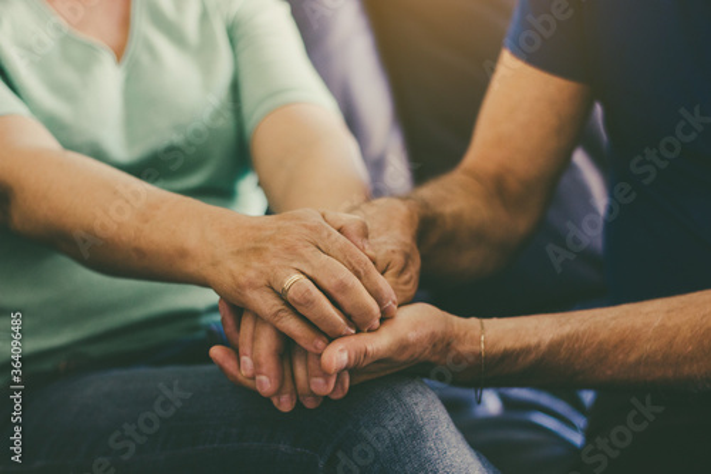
What's the depth of the gold bracelet in this frame? [millimeters]
Answer: Roughly 707 millimeters.
What's the camera's distance to the spot at column 599, row 362? [millimeters]
Answer: The camera is 702 millimeters from the spot at column 599, row 362.
How far is the spot at column 515, row 154 from me, looking through this camera? [millimeters]
Answer: Estimated at 853 millimeters.
